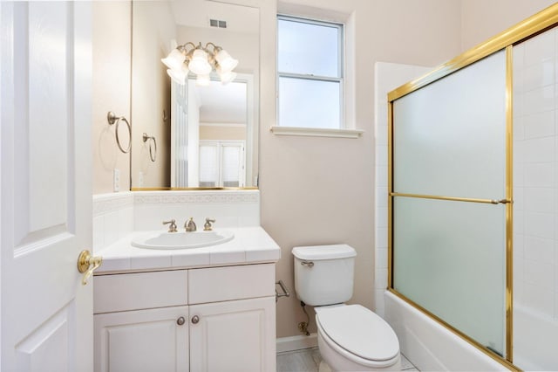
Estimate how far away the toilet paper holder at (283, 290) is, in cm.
169.7
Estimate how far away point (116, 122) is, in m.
1.26
